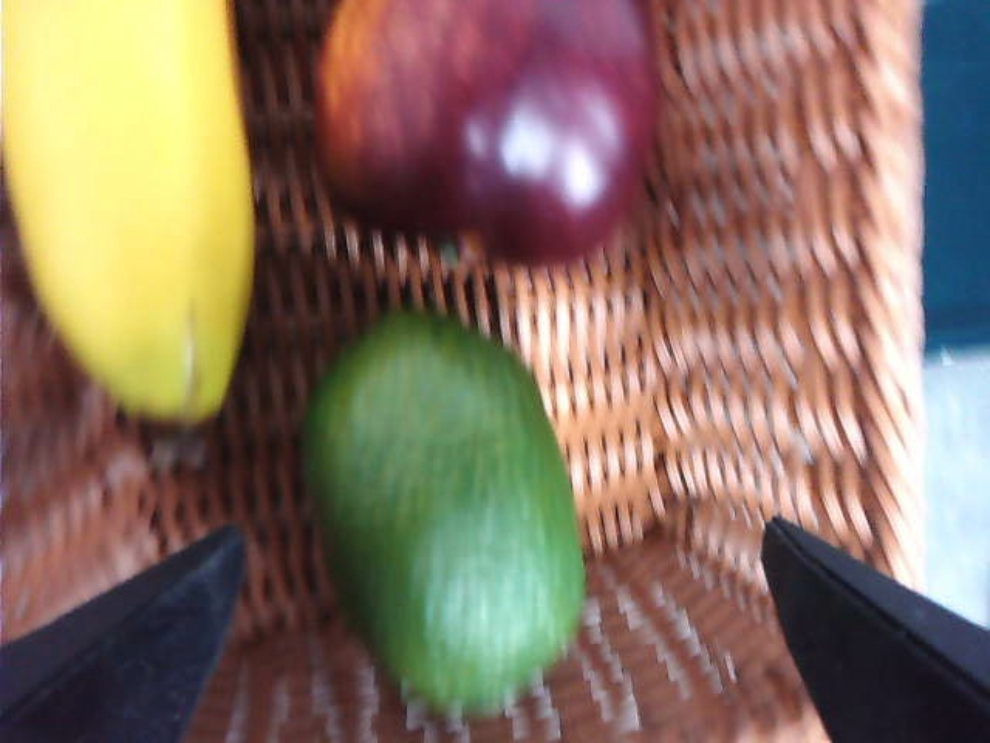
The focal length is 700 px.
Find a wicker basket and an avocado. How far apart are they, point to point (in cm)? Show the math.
Wicker basket: pixel (743, 310), depth: about 16.2 cm
Avocado: pixel (441, 513), depth: about 12.5 cm
Difference across the image: about 7.7 cm
Depth difference = 16.2 - 12.5 = 3.7 cm
Distance = sqrt(difference across the image^2 + depth difference^2) = sqrt(7.7^2 + 3.7^2) = 8.5 cm
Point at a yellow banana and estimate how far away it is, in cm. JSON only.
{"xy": [130, 200], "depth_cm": 11.6}
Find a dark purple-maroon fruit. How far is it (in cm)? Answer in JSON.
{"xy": [505, 118], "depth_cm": 11.2}
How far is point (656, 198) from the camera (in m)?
0.175
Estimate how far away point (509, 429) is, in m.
0.131
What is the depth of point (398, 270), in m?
0.167
